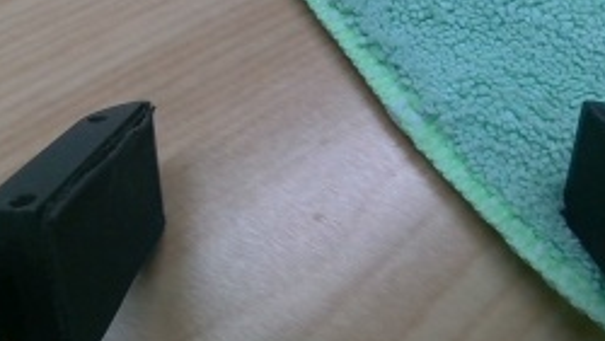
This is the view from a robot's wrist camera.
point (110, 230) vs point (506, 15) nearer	Point (110, 230)
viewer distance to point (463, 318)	9.4 centimetres
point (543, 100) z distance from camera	9.5 centimetres
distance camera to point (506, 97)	9.6 centimetres
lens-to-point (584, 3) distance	10.5 centimetres
